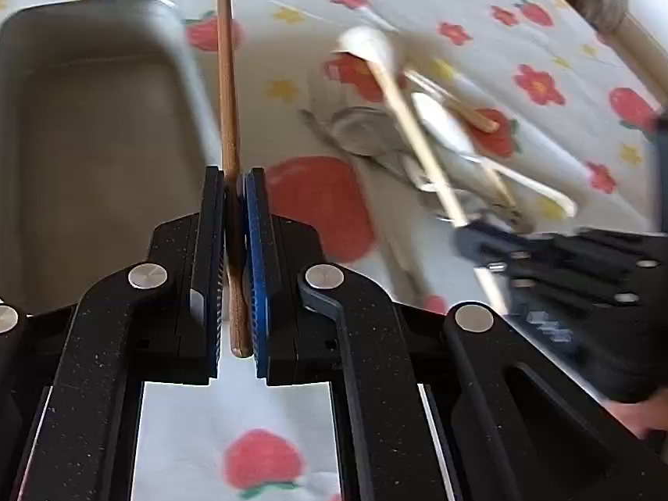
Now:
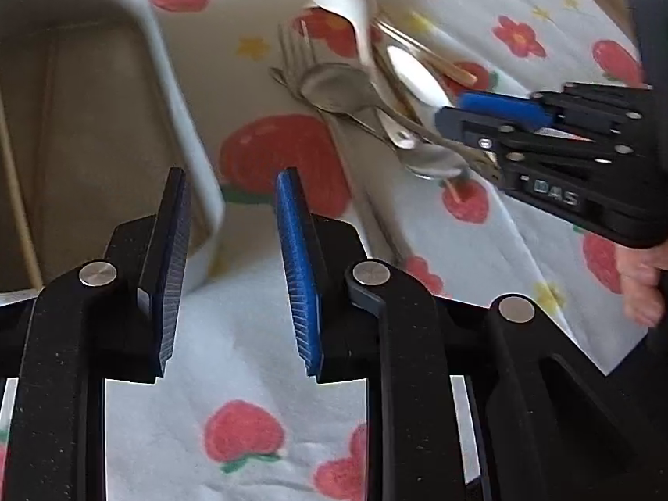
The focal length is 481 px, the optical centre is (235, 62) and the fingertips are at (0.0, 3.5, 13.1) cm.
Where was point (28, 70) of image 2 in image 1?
[60, 99]
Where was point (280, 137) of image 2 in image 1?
[308, 178]
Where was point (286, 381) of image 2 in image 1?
[307, 412]
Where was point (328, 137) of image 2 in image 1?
[354, 180]
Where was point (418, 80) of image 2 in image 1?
[441, 126]
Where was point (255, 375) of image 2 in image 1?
[278, 406]
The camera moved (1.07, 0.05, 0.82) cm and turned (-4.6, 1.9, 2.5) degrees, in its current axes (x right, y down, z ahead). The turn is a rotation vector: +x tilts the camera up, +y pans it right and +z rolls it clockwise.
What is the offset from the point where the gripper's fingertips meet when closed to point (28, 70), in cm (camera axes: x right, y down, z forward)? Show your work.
Match in image 1: (60, 99)
Lens distortion: too large to triangulate
Depth ~ 30.1 cm
Right of the camera ~ -13.8 cm
Down from the camera ~ 0.5 cm
From the fingertips = (right, down, depth) - fingertips = (-13.8, 0.5, 30.1) - (0.0, 3.5, 13.1) = (-13.8, -3.0, 17.0) cm
If I closed now, would that point be between the fingertips? no
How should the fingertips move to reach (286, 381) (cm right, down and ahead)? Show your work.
Match in image 1: (307, 412)
Lens distortion: too large to triangulate
Depth ~ 18.8 cm
Right of the camera ~ 2.4 cm
Down from the camera ~ 14.8 cm
From the fingertips = (right, down, depth) - fingertips = (2.4, 14.8, 18.8) - (0.0, 3.5, 13.1) = (2.4, 11.3, 5.7) cm
If I closed now, would that point be between the fingertips? no
